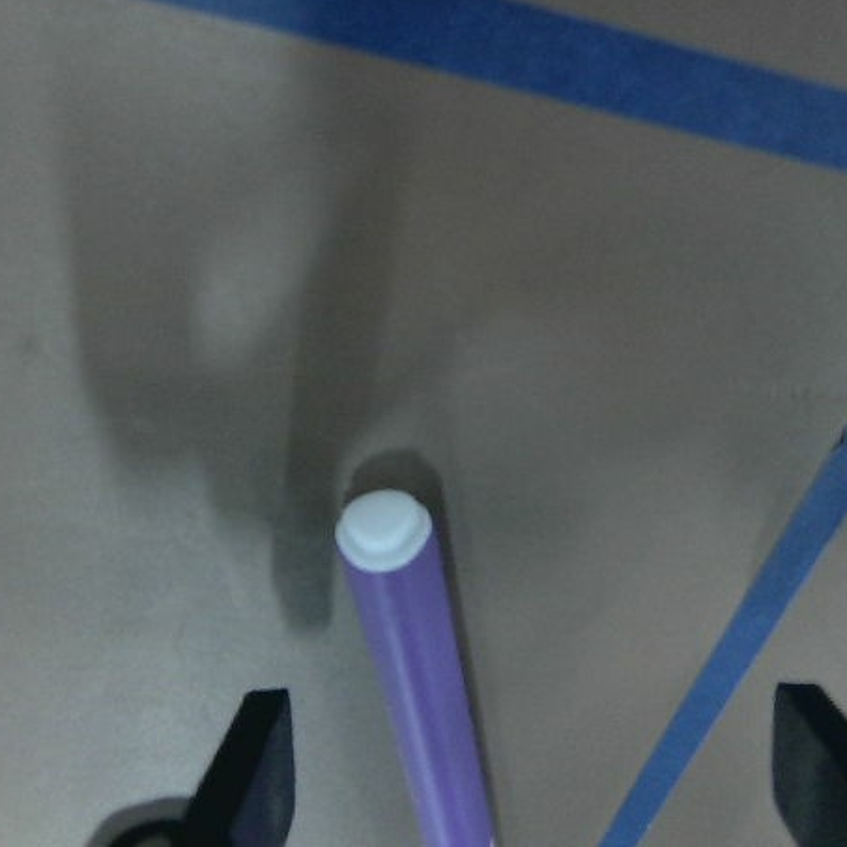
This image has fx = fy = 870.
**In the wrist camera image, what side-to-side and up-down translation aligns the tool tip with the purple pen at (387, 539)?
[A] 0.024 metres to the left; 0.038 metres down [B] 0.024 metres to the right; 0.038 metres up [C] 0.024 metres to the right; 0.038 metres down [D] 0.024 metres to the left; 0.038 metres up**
[D]

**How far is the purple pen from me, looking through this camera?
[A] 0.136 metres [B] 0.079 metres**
[A]

